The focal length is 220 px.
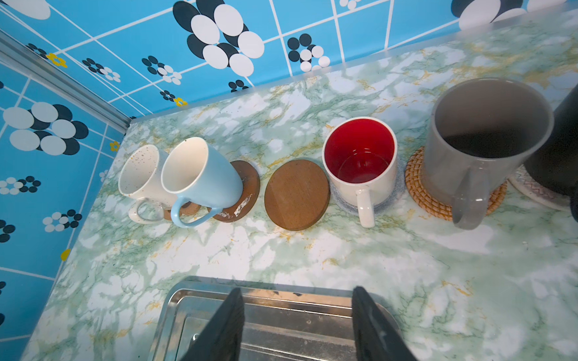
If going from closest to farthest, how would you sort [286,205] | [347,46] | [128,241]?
[286,205], [347,46], [128,241]

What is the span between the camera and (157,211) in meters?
0.48

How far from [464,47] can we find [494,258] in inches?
12.05

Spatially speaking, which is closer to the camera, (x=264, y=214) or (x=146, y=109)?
(x=264, y=214)

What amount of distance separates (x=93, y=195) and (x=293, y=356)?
70.2cm

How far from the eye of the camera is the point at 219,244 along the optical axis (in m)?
0.38

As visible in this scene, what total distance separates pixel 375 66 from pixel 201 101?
0.44 meters

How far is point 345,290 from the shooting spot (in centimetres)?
28.1

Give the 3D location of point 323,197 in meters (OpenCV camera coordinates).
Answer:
(0.053, 0.023, 0.328)

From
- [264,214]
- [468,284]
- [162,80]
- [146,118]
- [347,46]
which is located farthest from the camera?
[146,118]

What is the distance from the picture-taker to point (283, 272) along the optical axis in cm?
32.0

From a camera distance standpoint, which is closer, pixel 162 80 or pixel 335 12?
pixel 335 12

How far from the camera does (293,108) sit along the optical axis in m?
0.43

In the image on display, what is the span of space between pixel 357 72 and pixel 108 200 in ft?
2.10

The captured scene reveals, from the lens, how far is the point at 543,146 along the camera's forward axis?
0.695ft

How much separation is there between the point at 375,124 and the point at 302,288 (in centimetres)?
22.1

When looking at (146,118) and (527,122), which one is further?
(146,118)

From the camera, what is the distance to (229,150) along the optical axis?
0.46 metres

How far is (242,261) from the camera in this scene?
354 mm

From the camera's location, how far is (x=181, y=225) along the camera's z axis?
12.27 inches

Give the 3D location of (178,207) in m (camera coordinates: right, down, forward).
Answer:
(-0.148, 0.033, 0.306)

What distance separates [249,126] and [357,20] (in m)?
0.28

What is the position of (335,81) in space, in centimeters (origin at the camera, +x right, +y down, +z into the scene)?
(9.2, -18.1, 41.9)
